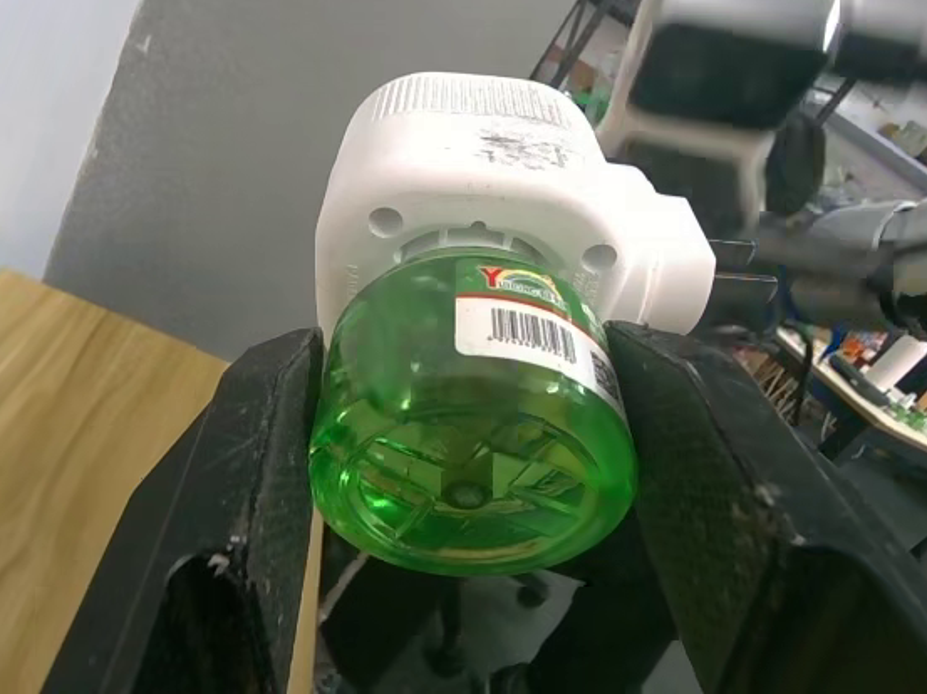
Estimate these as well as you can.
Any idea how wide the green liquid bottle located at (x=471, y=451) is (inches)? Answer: 1.5 inches
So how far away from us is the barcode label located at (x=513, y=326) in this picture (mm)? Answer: 82 millimeters
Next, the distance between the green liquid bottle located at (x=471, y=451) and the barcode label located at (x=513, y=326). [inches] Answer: 0.6 inches
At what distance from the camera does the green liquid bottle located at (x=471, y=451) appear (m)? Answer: 0.082 meters
